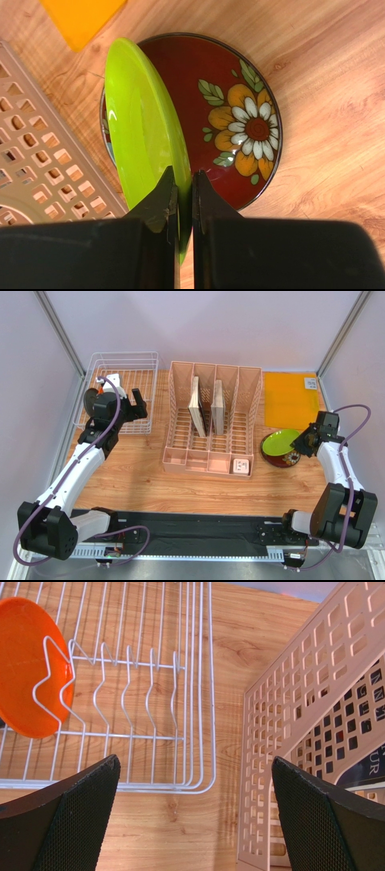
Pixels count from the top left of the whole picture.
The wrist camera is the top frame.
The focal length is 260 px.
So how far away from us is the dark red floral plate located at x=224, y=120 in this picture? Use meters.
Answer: I'd say 0.207 meters.
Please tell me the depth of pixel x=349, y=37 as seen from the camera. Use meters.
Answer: Approximately 0.166 meters.
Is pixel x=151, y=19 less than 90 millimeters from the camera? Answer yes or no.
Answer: no
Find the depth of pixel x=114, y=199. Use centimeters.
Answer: It's about 28.5 centimeters away.
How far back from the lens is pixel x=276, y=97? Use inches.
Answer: Maybe 7.7 inches.
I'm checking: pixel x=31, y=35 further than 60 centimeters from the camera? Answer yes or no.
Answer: no
